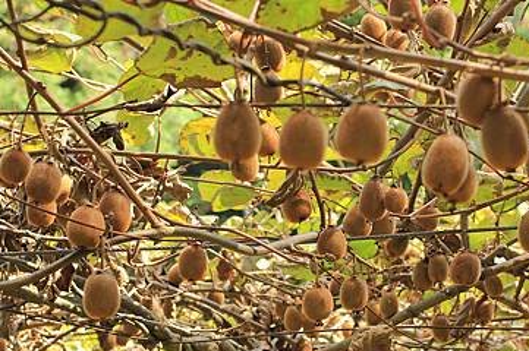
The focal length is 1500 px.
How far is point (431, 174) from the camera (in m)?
1.578
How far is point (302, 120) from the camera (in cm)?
153.5
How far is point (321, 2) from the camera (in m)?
1.624
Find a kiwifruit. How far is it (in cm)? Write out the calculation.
Location: (504, 139)
Opposite edges: (498, 106), (510, 171)
Apparent span = sqrt((510 - 498)^2 + (171 - 106)^2) = 66 px
True span: about 6.7 cm
Depth = focal length * true span / apparent span = 1500 * 6.7 / 66 = 152.3 cm
